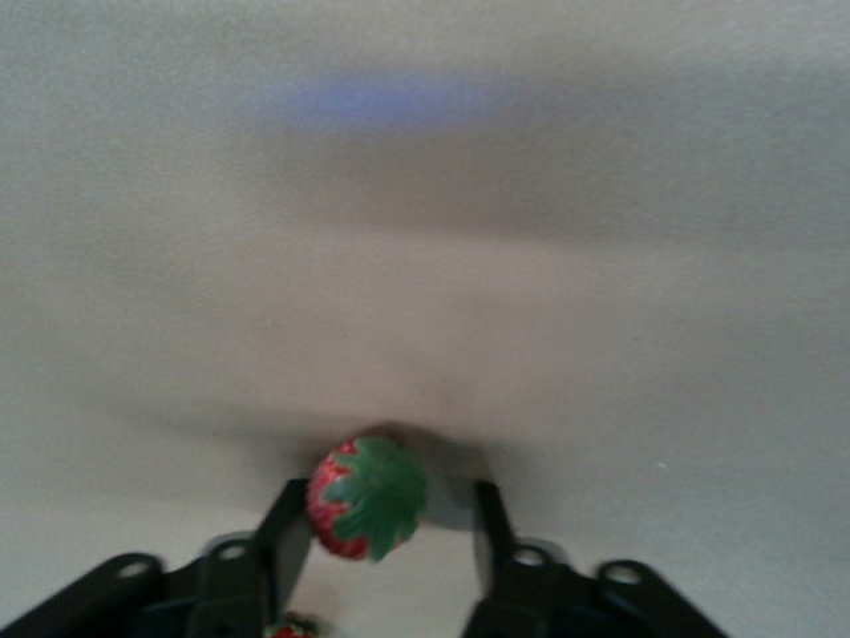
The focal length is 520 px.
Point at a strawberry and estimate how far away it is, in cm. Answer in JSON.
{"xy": [367, 485], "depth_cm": 12.8}
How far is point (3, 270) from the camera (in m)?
0.127
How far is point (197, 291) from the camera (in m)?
0.126
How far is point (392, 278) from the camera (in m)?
0.122
